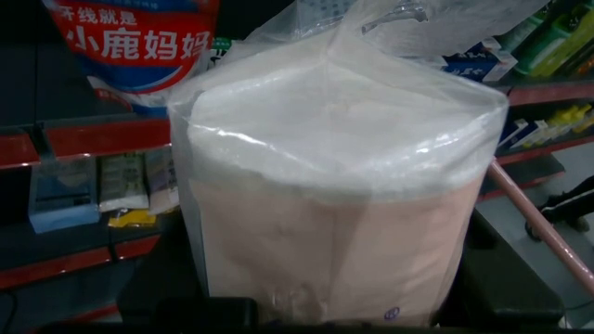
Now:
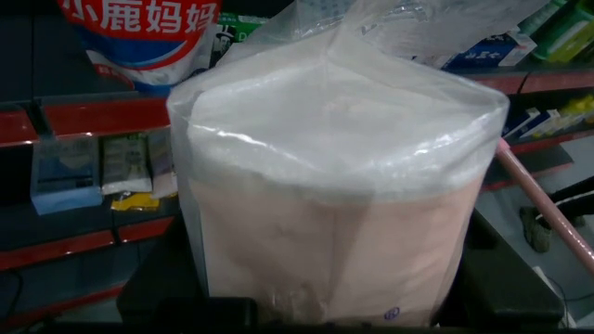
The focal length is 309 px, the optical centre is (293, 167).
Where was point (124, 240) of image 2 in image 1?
[121, 257]
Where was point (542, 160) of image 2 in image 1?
[535, 170]
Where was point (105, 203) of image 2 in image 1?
[102, 220]
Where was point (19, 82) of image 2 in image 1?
[23, 106]
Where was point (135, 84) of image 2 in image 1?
[133, 107]
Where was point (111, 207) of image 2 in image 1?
[108, 224]
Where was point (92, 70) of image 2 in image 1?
[92, 95]
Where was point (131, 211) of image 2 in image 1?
[128, 227]
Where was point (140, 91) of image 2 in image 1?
[138, 113]
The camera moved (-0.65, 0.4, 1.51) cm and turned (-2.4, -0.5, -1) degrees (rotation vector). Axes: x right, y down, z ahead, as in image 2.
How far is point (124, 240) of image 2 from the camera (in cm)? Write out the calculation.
In image 1: (121, 257)
Lens distortion: small
Corrected for the turn = (121, 257) rotated by (2.4, 0.5, 1) degrees = (125, 240)
Parallax in x = 125 − 124 = 1 px, too small to triangulate
Estimated depth ≈ 68.5 cm
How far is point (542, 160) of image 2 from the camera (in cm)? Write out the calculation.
In image 1: (535, 170)
Lens distortion: small
Corrected for the turn = (535, 170) rotated by (2.4, 0.5, 1) degrees = (539, 161)
Parallax in x = 539 − 542 = -3 px, too small to triangulate
Estimated depth ≈ 148.0 cm
